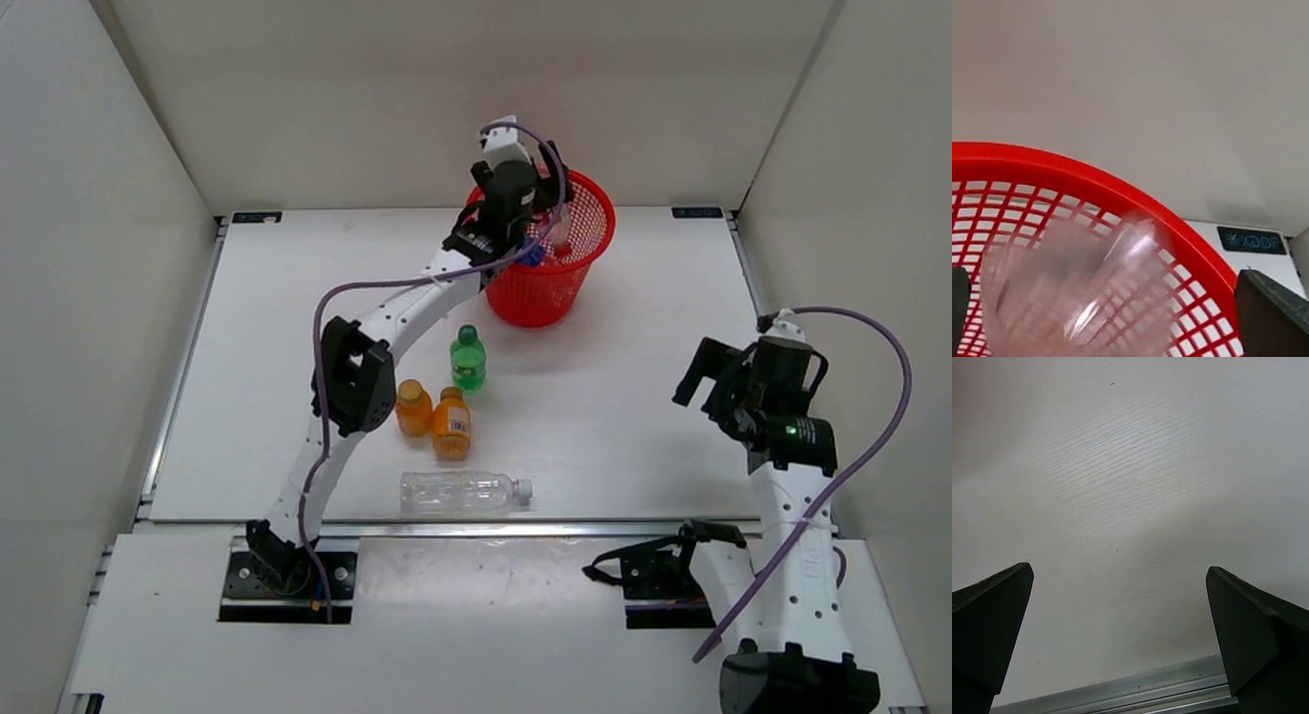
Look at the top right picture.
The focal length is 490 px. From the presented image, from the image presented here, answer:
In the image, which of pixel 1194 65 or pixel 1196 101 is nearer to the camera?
pixel 1194 65

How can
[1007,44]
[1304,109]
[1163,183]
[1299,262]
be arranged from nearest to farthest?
[1007,44]
[1304,109]
[1163,183]
[1299,262]

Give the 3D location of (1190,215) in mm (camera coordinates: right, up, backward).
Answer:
(74, -46, -605)

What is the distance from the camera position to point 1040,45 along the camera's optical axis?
0.377 meters

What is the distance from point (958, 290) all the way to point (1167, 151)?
1.230ft

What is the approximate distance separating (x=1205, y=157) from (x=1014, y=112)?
207 mm

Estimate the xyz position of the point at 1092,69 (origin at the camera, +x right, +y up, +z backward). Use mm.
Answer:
(-31, 87, -404)

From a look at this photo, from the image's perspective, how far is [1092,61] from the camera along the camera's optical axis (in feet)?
1.309

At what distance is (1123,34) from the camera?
0.386 metres

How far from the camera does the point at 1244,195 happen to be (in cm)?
59.4

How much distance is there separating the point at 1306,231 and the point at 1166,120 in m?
0.333

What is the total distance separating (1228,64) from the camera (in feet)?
1.419

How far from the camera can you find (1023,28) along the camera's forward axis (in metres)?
0.364

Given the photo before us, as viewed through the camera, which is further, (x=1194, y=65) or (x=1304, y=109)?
(x=1304, y=109)

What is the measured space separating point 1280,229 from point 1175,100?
0.317 metres

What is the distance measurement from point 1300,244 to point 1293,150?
201 millimetres

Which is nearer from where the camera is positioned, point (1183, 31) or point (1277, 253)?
point (1183, 31)

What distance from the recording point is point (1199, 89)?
1.466 feet

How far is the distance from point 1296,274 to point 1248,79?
33.8 centimetres

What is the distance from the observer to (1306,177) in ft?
1.933

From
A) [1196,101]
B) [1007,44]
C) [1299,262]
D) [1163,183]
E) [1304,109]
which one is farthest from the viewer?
[1299,262]

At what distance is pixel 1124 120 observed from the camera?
1.491ft

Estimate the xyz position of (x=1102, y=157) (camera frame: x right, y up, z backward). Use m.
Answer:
(-0.028, 0.020, -0.487)
